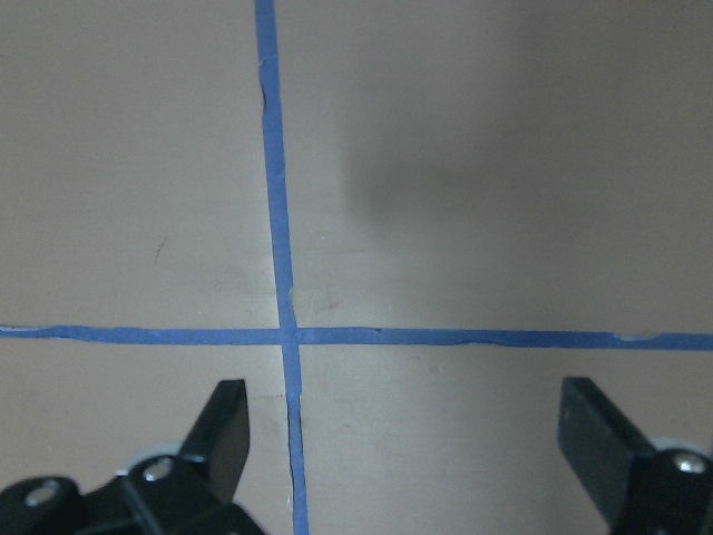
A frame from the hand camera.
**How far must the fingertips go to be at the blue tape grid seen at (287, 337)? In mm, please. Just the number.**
148

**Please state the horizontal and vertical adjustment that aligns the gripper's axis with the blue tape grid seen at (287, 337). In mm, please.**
left: 59; down: 30

